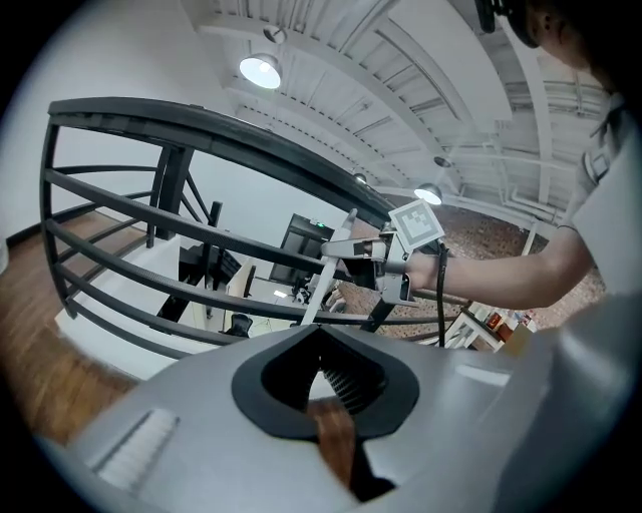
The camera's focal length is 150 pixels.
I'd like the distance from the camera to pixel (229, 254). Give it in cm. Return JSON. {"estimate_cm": 474.9}
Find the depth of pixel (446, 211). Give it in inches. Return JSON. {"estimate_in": 116.4}
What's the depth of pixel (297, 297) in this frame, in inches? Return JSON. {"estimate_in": 231.4}
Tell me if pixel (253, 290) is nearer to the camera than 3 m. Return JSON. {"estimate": false}
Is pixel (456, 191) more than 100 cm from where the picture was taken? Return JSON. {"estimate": true}
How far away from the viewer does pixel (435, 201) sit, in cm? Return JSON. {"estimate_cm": 221.1}
